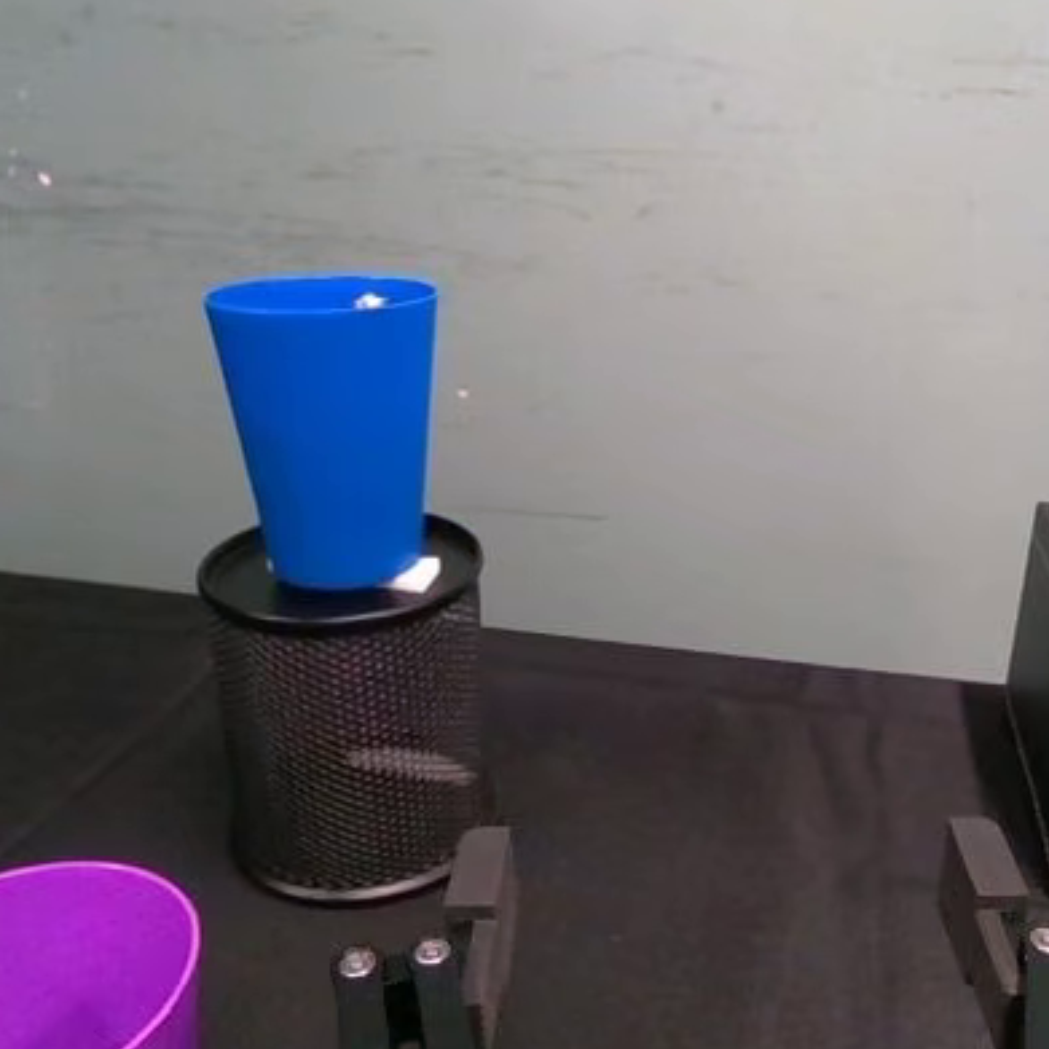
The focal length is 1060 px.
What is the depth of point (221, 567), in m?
0.315
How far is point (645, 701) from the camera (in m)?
0.447
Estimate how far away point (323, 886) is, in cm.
31.7
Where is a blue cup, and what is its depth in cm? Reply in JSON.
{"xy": [325, 352], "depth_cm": 26.6}
